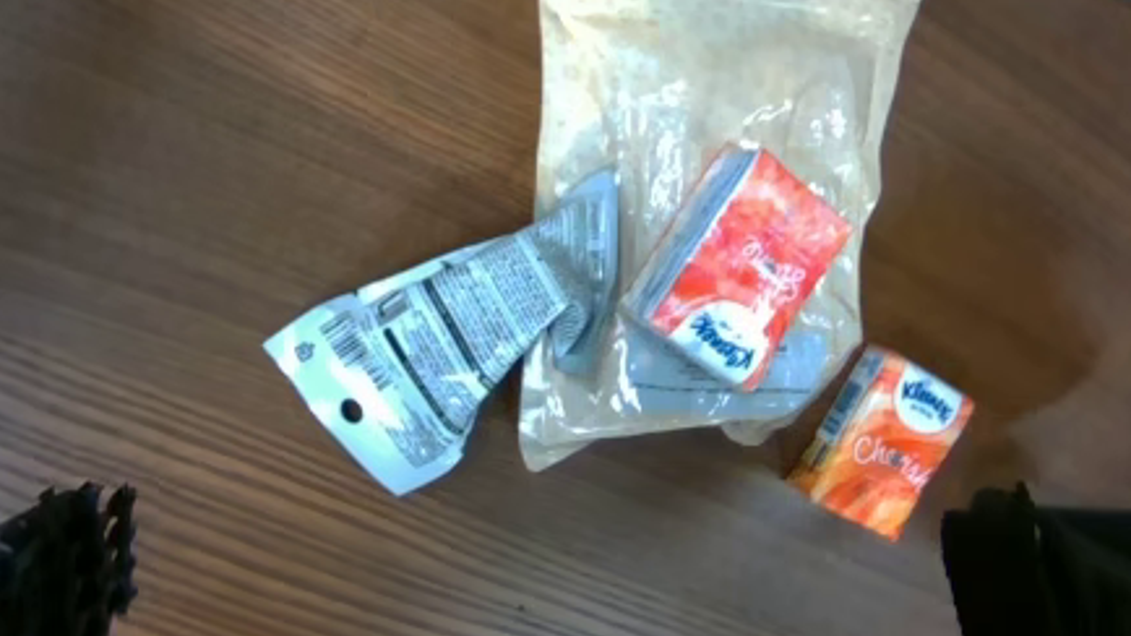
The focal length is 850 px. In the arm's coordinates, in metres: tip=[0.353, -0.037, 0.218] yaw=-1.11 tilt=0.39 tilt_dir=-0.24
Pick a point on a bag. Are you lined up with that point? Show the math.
Bag: pixel (730, 58)
Going straight down, the gripper lands at: (373, 234)
Offset right in the picture ~ 0.130 m
Offset up in the picture ~ 0.066 m
Picture right, in the arm's axes = (cos(yaw), sin(yaw)) = (cos(-1.11), sin(-1.11)) = (0.445, -0.896)
Picture up, in the arm's axes = (-sin(yaw), cos(yaw)) = (0.896, 0.445)
Move = offset right * picture right + offset up * picture up = 0.130 * (0.445, -0.896) + 0.066 * (0.896, 0.445) = (0.117, -0.087) m
New position = tip + move = (0.353, -0.037) + (0.117, -0.087) = (0.470, -0.124) m
Distance to move = sqrt(0.117**2 + (-0.087)**2) = 0.146 m
Lined up (within 0.02 m)? 0.146 >= 0.02, so no
